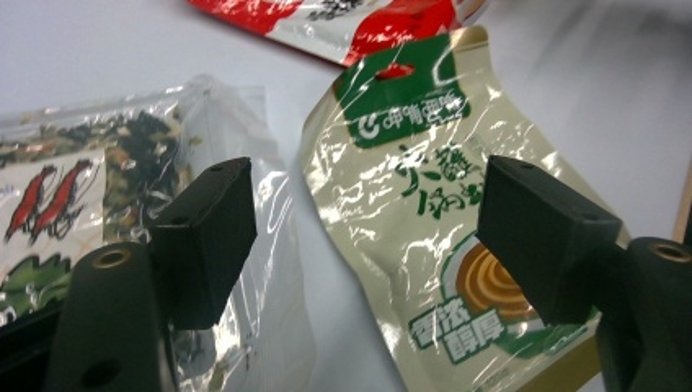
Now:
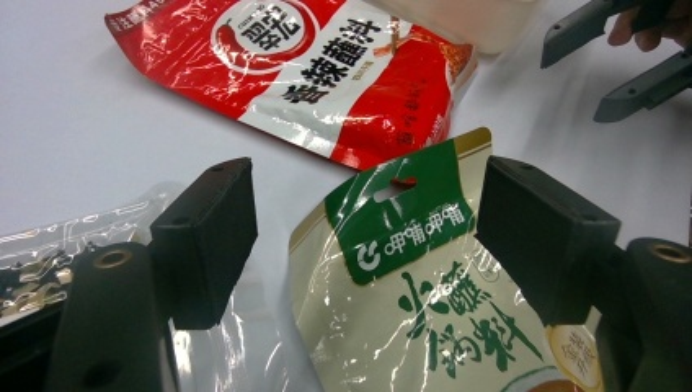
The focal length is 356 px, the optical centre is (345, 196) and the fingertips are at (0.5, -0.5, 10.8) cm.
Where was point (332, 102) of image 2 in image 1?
[345, 18]
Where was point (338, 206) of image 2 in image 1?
[345, 87]
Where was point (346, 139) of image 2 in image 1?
[357, 47]
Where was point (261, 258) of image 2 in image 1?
[279, 130]
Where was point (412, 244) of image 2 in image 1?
[408, 121]
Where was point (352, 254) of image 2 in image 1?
[354, 122]
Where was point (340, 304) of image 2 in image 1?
[342, 161]
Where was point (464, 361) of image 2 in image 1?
[449, 209]
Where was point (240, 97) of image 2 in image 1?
[268, 19]
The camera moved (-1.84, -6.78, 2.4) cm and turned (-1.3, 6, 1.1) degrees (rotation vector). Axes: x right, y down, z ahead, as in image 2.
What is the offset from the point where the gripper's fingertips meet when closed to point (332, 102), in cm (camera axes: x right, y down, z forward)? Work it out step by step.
In image 1: (345, 18)
Lens distortion: small
Without the rotation = (345, 18) rotated by (1.3, -6, -1.1) degrees = (304, 7)
Disparity in y = 7 - 102 = -95 px
Pixels from centre = 7 - 196 = -189 px
Depth = (focal length * move down - pixels from centre * move ahead) / disparity = (356 * (-6.78) - (-189) * 2.4) / (-95) = (-2413.68 - (-453.6)) / (-95) = -1960.08 / (-95) = 20.6 cm
Right of the camera = (x - centre x) * depth / focal length = (332 - 345) * 20.6 / 356 = -0.8 cm
Down from the camera = (y - centre y) * depth / focal length = (102 - 196) * 20.6 / 356 = -5.4 cm
Offset = (right, down, depth) - fingertips = (-0.8, -5.4, 20.6) - (0.5, -0.5, 10.8) = (-1.3, -4.9, 9.8) cm
Would the fingertips close on that exact spot? no
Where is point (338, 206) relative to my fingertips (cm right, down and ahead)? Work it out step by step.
In image 1: (345, 87)
Lens distortion: small
Without the rotation = (345, 87) rotated by (1.3, -6, -1.1) degrees = (305, 78)
Disparity in y = 78 - 206 = -128 px
Pixels from centre = 78 - 196 = -118 px
Depth = (focal length * move down - pixels from centre * move ahead) / disparity = (356 * (-6.78) - (-118) * 2.4) / (-128) = (-2413.68 - (-283.2)) / (-128) = -2130.48 / (-128) = 16.6 cm
Right of the camera = (x - centre x) * depth / focal length = (338 - 345) * 16.6 / 356 = -0.3 cm
Down from the camera = (y - centre y) * depth / focal length = (206 - 196) * 16.6 / 356 = 0.5 cm
Offset = (right, down, depth) - fingertips = (-0.3, 0.5, 16.6) - (0.5, -0.5, 10.8) = (-0.8, 1.0, 5.8) cm
Would the fingertips close on that exact spot? no
